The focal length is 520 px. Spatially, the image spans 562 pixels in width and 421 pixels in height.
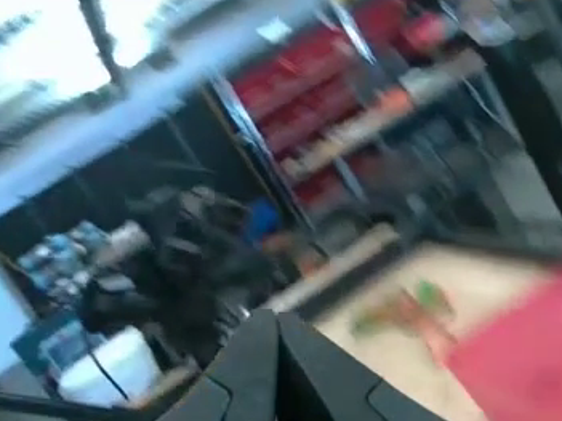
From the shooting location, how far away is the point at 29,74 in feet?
11.25

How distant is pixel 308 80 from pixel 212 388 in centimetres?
366.6

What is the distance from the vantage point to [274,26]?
141.09 inches

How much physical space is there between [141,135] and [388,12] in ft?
6.07

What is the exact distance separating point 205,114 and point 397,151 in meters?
1.31

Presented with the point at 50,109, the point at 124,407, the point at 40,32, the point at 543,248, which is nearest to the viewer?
the point at 543,248

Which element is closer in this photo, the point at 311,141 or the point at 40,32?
the point at 40,32

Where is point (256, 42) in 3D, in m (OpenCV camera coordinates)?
(-0.175, -1.134, 3.589)

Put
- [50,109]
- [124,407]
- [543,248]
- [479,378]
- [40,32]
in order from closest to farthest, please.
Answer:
1. [479,378]
2. [543,248]
3. [124,407]
4. [40,32]
5. [50,109]

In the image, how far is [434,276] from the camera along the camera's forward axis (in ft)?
2.27

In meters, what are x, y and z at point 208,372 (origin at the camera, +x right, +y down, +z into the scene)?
(-0.011, 0.024, 0.075)

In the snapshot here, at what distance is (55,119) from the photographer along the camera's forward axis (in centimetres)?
353.5

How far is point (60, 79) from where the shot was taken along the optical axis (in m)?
3.50

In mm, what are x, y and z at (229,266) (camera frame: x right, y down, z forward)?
(-62, 67, 610)

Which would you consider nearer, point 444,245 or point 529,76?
point 444,245

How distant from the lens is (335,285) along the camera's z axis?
792 millimetres

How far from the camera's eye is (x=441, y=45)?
356.9cm

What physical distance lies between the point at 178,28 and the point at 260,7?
56.7 cm

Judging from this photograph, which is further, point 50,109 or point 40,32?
point 50,109

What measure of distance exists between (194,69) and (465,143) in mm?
1842

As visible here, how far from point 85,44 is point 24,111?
634 mm

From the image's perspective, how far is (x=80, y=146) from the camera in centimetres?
356.5

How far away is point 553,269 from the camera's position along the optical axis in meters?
0.56
